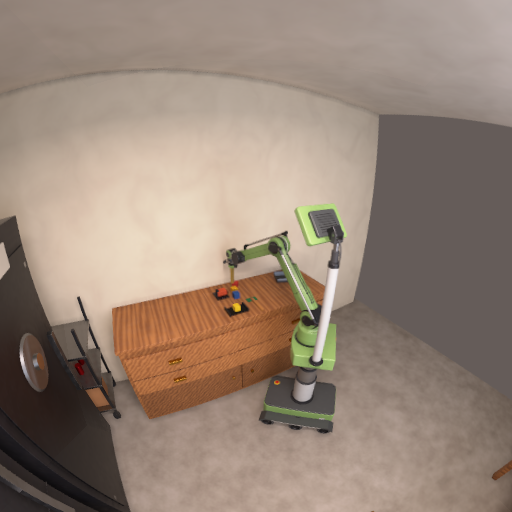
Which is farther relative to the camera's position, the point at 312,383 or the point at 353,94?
the point at 353,94

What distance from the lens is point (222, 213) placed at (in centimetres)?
204.2

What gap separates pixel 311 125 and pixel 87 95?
1944mm

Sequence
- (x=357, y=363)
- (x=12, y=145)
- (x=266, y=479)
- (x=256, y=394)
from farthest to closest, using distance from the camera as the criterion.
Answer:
(x=357, y=363), (x=256, y=394), (x=266, y=479), (x=12, y=145)

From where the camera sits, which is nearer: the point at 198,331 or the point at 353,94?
the point at 198,331

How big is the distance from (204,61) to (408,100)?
1.782 m

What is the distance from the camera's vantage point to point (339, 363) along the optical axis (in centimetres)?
245.5

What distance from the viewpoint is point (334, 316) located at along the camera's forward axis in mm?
3263

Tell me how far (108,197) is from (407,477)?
3130 millimetres

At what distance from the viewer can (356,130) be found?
8.024 ft

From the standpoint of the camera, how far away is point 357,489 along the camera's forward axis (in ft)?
3.802

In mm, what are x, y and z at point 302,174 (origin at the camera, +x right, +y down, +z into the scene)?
(448, -786, 2299)

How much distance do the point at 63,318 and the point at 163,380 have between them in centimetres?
99.8

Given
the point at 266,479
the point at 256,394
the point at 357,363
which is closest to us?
the point at 266,479

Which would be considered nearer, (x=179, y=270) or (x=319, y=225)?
(x=319, y=225)

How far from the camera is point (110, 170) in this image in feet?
4.842

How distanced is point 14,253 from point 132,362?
1.030 m

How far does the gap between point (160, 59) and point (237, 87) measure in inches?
27.48

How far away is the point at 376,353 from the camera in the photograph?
2.551m

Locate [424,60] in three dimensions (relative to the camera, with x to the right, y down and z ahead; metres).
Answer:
(0.932, -1.081, 0.854)

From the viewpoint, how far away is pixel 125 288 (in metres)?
1.830

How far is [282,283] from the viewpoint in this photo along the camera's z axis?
232.0 centimetres

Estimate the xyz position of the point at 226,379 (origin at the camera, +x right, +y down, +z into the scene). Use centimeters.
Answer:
(-25.3, 106.0, 196.0)
